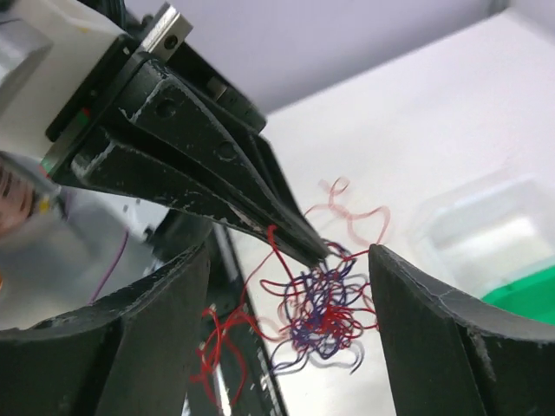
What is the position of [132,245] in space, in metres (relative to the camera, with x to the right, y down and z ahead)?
(-0.260, 0.068, 0.679)

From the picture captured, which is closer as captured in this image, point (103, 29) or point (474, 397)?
point (474, 397)

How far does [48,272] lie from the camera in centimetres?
69.7

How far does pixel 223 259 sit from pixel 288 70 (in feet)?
1.344

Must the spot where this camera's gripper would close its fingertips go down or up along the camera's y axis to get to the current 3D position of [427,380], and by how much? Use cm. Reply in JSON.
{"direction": "down", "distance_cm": 2.3}

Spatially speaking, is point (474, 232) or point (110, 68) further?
point (474, 232)

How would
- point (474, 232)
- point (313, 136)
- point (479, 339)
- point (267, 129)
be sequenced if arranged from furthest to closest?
1. point (267, 129)
2. point (313, 136)
3. point (474, 232)
4. point (479, 339)

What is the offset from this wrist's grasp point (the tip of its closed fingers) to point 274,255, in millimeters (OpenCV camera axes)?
(-8, 57, 442)

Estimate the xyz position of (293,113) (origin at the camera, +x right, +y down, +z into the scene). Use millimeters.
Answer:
(33, -190, 758)

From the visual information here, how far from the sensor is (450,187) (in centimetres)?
57.3

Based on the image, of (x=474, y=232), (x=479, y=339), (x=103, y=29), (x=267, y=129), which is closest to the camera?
(x=479, y=339)

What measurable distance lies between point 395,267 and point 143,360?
0.243 feet

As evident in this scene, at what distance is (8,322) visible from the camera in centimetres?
65.5

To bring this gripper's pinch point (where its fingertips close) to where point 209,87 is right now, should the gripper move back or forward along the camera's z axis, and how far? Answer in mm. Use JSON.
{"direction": "forward", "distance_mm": 33}

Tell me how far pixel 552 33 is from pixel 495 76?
160 millimetres

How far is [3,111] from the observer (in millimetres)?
123

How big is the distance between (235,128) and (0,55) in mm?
110

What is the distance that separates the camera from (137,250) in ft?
2.195

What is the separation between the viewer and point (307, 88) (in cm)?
80.7

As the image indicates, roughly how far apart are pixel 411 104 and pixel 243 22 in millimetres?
339

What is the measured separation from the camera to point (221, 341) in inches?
20.93

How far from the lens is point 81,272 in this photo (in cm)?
67.7

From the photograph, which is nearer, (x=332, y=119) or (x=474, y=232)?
(x=474, y=232)

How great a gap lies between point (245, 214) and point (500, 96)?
25.67 inches

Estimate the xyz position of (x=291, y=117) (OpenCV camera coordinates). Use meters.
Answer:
(0.029, -0.182, 0.755)

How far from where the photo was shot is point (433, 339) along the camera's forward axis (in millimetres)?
81

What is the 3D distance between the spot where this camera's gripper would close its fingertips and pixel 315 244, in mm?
48
